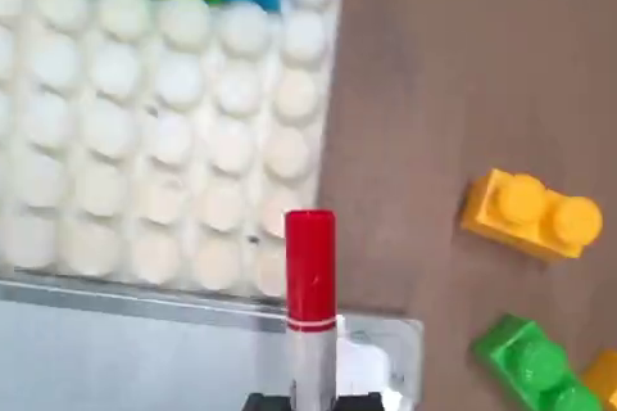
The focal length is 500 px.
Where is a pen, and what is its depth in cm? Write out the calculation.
Position in the image: (311, 272)
Edge pixels: (292, 388), (335, 388)
Size in the image = 335 - 292 = 43 px
Physical size: about 1.2 cm
Distance from the camera = focal length * physical size / size in the image = 500 * 1.2 / 43 = 14.0 cm
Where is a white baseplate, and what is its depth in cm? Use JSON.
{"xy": [87, 170], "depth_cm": 25.1}
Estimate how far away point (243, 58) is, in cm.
26.1
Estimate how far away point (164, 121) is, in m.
0.26
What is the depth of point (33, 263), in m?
0.25
